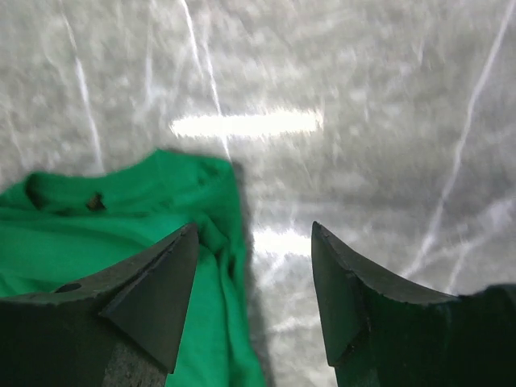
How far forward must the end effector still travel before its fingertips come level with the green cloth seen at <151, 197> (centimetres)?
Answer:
6.1 centimetres
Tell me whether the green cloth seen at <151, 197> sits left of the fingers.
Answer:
Yes
